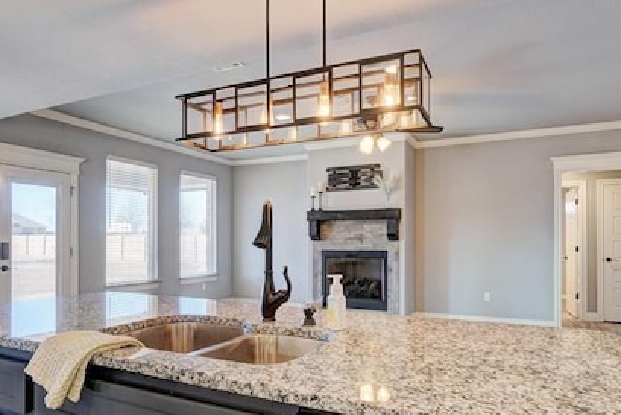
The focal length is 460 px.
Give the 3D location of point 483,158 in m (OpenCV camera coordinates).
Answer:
(2.27, -0.62, 6.05)

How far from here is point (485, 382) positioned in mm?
1053

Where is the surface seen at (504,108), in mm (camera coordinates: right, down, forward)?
(2043, -1017, 4890)

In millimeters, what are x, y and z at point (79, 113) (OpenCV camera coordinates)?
(-2522, -1009, 5113)

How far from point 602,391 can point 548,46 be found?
301cm

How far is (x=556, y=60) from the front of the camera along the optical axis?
360 cm

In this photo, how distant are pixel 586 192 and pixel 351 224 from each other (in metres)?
3.74

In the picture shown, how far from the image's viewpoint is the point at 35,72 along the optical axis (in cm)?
333

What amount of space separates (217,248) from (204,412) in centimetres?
641

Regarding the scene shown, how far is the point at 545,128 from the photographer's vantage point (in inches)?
224

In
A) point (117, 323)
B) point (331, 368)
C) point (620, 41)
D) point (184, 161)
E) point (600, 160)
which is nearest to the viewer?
point (331, 368)

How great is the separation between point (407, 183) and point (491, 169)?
3.67 feet

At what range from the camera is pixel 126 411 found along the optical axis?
125 cm

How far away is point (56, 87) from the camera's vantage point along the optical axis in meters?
3.65

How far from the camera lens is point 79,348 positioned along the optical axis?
1.33 metres

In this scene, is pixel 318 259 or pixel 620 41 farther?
pixel 318 259

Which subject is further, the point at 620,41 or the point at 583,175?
the point at 583,175

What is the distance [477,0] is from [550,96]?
2.64m

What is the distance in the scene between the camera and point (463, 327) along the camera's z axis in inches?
68.0

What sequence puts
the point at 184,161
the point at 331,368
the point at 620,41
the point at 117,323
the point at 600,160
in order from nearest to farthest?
the point at 331,368
the point at 117,323
the point at 620,41
the point at 600,160
the point at 184,161

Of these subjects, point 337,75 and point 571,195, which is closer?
point 337,75

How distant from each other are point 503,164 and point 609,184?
2.11 meters

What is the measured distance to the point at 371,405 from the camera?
0.90 metres
